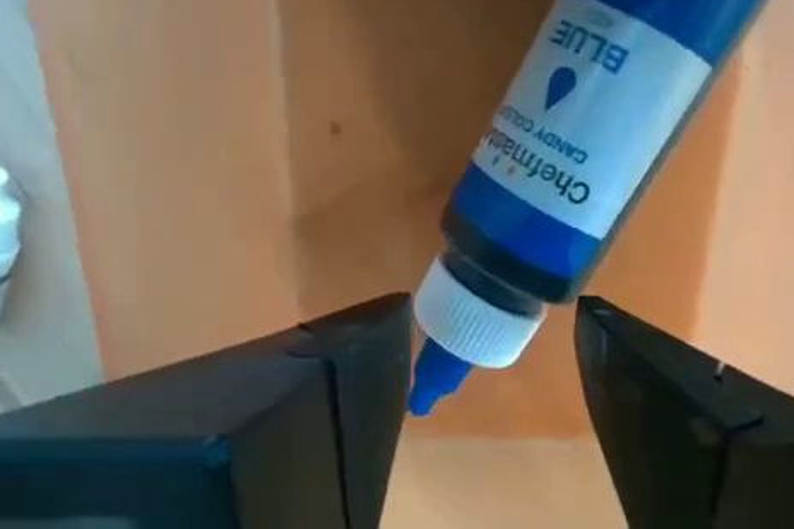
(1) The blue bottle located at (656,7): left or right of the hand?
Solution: Right.
